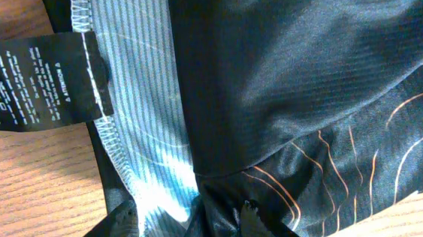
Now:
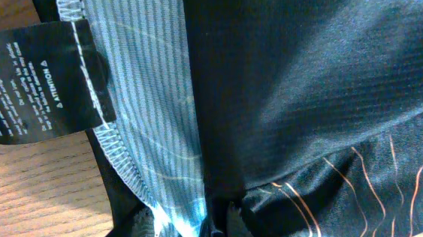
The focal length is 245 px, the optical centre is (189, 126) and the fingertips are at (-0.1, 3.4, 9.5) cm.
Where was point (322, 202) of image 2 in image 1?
[299, 185]
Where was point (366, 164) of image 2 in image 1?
[331, 151]
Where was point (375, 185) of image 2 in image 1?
[339, 169]
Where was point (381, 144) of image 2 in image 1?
[342, 133]
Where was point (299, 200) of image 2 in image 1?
[277, 184]
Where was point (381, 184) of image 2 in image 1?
[344, 168]
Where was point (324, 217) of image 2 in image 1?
[300, 200]
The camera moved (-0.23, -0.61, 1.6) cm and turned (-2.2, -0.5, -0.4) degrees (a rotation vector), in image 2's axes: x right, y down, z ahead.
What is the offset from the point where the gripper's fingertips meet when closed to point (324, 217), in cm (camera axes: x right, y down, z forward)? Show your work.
Match in image 1: (300, 200)
Lens distortion: small
Without the rotation = (300, 200) rotated by (2.2, 0.5, 0.4) degrees = (301, 191)
Shift in y = 191 - 217 = -26 px
Pixels from centre = 191 - 126 = 65 px
Depth = (focal length · move down - pixels from centre · move ahead) / shift = (245 · (-0.61) - 65 · 1.6) / (-26) = (-149.45 - 104) / (-26) = -253.45 / (-26) = 9.7 cm
Right of the camera = (x - centre x) · depth / focal length = (324 - 189) · 9.7 / 245 = 5.3 cm
Down from the camera = (y - centre y) · depth / focal length = (217 - 126) · 9.7 / 245 = 3.6 cm
From the fingertips = (right, down, depth) - fingertips = (5.3, 3.6, 9.7) - (-0.1, 3.4, 9.5) = (5.4, 0.2, 0.2) cm
Between the fingers? no
